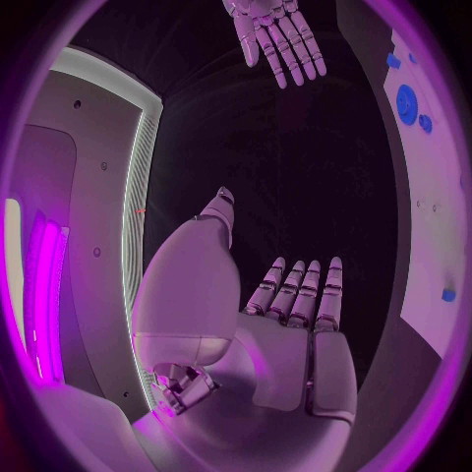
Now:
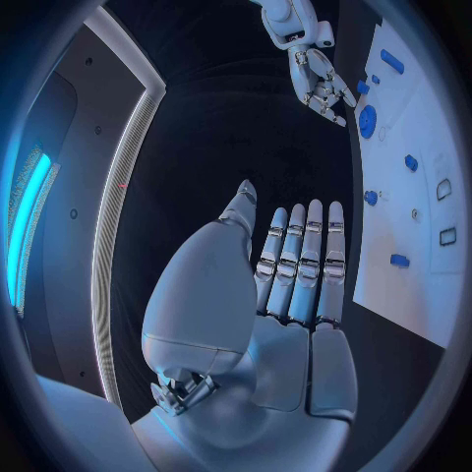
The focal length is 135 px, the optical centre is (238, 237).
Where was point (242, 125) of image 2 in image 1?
[251, 119]
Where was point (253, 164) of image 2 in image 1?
[272, 161]
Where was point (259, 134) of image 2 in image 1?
[272, 124]
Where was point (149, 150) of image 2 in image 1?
[160, 170]
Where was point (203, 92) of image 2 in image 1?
[201, 95]
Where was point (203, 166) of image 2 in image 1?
[217, 175]
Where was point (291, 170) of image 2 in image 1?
[315, 159]
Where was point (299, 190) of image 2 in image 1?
[327, 181]
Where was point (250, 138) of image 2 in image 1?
[263, 131]
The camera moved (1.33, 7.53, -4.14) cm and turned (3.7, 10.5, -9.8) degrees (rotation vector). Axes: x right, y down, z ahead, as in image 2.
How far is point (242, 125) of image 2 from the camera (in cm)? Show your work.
In image 1: (251, 119)
Lens distortion: too large to triangulate
Depth by eye ≈ 66.0 cm
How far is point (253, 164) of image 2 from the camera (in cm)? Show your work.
In image 1: (272, 161)
Lens distortion: too large to triangulate
Depth by eye ≈ 61.0 cm
